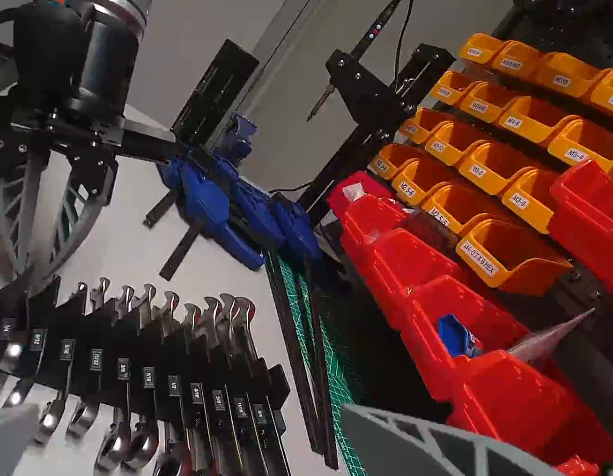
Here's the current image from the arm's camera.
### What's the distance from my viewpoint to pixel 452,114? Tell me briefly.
The depth is 0.79 m.

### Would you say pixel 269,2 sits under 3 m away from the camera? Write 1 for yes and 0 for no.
1

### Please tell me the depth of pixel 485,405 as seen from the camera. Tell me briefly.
0.37 m, roughly.

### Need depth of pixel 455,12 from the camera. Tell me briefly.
About 1.69 m from the camera.

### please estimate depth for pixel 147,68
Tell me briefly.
Estimated at 2.21 m.

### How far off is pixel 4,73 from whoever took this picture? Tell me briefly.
2.08 m, roughly.

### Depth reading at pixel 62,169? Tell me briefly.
I'd estimate 0.46 m.

